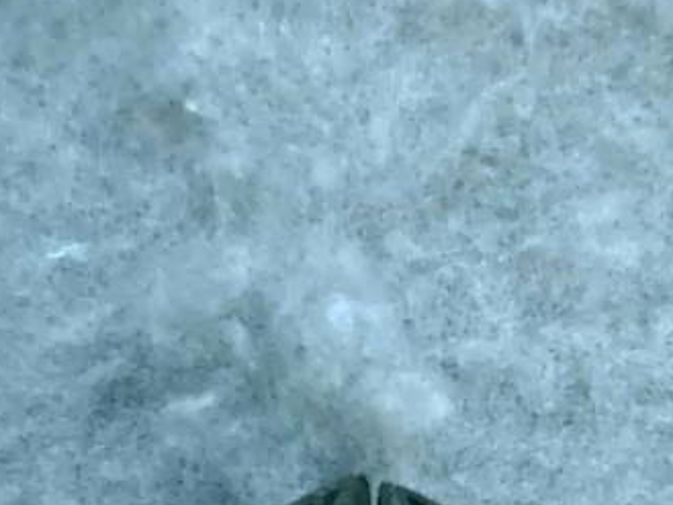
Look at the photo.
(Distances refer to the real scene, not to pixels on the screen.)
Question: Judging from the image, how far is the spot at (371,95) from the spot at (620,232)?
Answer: 4.4cm

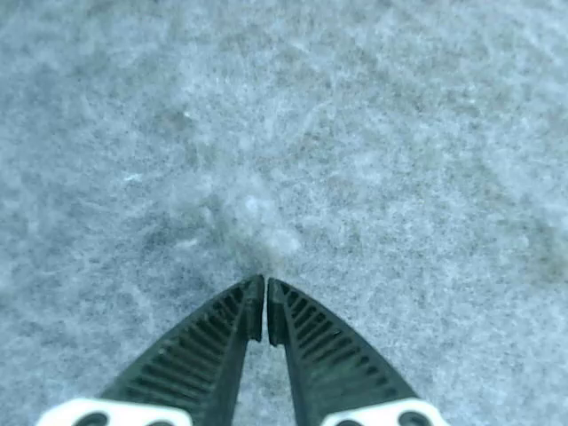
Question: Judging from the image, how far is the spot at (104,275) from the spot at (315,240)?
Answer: 7.1cm

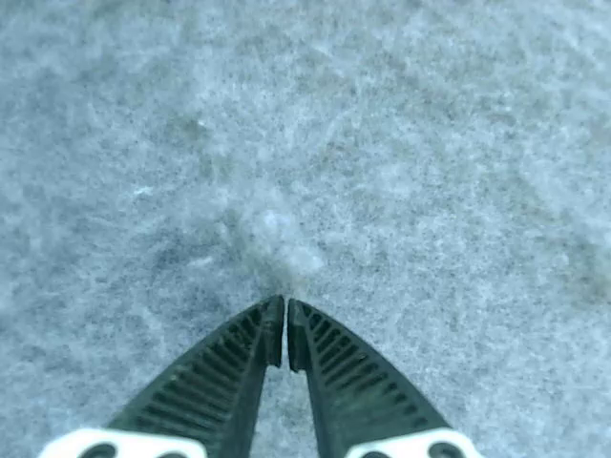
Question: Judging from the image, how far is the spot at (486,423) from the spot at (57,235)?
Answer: 14.4cm

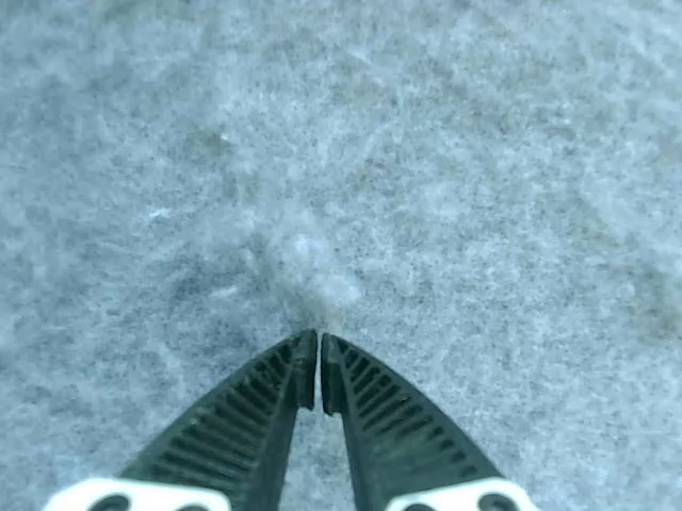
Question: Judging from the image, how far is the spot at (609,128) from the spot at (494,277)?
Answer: 5.8cm

